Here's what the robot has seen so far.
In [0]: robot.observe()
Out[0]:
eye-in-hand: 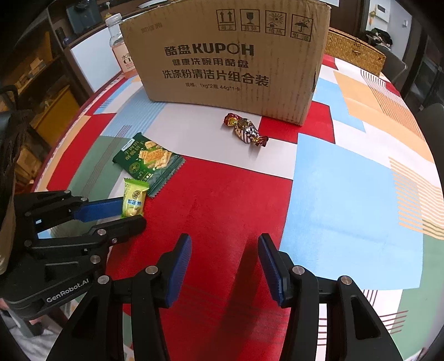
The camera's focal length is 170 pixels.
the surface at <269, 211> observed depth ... 14.5 centimeters.
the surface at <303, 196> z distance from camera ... 14.7 centimeters.
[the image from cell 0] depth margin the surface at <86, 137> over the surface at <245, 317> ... 12.3 centimeters.
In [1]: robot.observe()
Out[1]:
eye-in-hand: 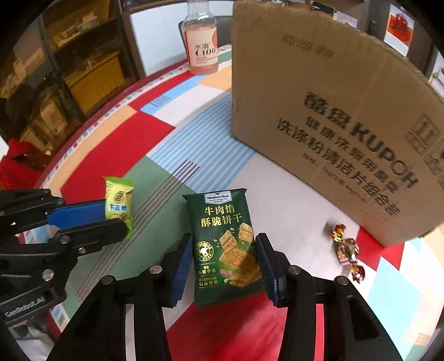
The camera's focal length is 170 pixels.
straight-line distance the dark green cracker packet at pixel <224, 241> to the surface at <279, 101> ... 11.0 centimeters.
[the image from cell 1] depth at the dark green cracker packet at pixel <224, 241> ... 10.9 centimeters.
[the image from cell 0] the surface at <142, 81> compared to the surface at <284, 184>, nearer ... The surface at <284, 184>.
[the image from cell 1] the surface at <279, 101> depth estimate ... 11.2 centimeters.
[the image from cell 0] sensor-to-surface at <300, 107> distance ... 15.7 centimeters.
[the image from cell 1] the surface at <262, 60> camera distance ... 9.2 centimeters.
